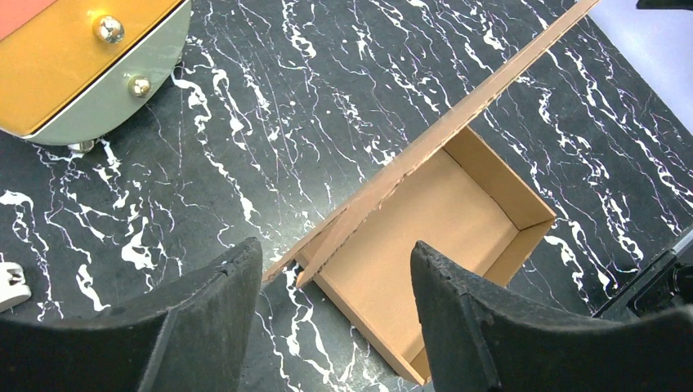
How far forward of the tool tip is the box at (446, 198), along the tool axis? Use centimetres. 22.0
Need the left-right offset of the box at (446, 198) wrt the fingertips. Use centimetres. right: 14.4
